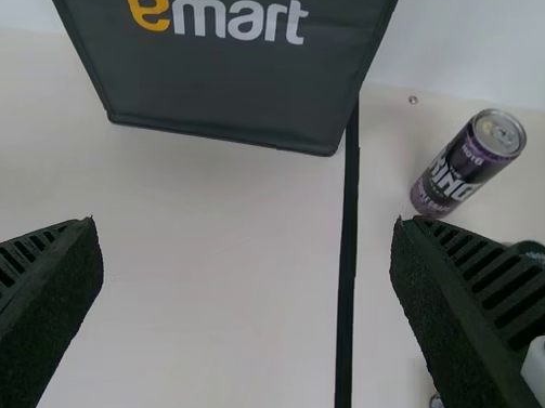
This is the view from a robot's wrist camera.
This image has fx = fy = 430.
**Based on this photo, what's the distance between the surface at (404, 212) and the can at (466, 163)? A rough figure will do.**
122 millimetres

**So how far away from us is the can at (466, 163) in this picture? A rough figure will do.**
420 millimetres

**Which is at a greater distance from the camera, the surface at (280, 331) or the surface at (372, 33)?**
The surface at (280, 331)

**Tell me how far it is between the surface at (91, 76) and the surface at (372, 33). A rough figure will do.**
295 millimetres

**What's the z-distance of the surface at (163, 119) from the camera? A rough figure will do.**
520 millimetres

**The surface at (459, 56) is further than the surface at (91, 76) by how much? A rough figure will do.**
96 millimetres

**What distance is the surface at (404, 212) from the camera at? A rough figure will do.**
527 millimetres

